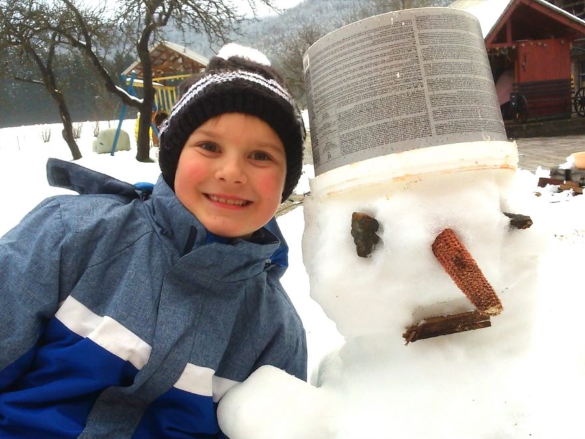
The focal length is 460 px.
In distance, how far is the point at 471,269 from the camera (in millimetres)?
869

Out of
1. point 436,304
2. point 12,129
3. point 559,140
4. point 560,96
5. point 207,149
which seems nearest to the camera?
point 436,304

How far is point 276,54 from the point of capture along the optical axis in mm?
24666

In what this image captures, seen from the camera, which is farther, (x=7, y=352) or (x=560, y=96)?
(x=560, y=96)

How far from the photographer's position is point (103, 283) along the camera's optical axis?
3.86 ft

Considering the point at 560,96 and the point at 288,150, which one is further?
the point at 560,96

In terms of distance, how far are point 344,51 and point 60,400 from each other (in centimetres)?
108

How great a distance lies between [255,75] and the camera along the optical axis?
4.38ft

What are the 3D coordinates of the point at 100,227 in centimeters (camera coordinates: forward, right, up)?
(121, -51, -2)

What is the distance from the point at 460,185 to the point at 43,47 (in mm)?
14000

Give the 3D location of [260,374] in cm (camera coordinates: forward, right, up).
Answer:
(108, -7, -37)

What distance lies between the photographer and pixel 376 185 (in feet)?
3.38

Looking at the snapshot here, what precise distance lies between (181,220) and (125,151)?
1392 centimetres

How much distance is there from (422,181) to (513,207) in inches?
8.8

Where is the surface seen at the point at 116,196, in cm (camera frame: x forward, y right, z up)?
(139, -54, 7)

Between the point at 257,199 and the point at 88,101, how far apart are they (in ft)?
91.2

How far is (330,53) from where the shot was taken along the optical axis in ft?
3.70

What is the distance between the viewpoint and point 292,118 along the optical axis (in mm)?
1338

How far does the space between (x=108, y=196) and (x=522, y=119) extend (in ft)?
43.5

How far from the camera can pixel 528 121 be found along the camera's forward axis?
12.3 metres

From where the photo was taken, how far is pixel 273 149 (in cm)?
130

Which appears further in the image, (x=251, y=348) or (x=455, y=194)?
(x=251, y=348)

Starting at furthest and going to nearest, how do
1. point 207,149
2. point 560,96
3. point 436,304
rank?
point 560,96
point 207,149
point 436,304
